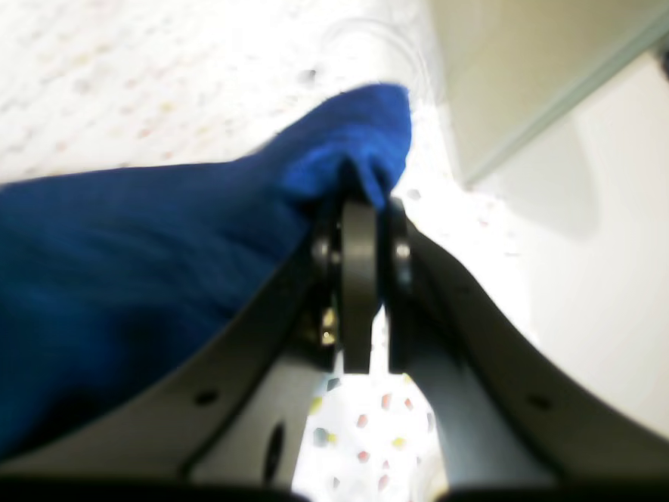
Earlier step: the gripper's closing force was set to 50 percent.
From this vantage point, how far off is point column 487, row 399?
58 mm

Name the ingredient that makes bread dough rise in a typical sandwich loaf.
Yeast

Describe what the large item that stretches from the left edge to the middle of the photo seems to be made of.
It seems to be made of soft fabric.

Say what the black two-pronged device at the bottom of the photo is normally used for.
Gripping and holding objects

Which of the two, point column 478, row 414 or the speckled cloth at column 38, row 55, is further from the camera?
the speckled cloth at column 38, row 55

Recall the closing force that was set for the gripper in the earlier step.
50 percent

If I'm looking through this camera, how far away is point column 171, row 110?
352 mm

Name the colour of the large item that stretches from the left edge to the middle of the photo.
It is dark blue.

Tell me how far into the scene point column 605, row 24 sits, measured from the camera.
240 mm

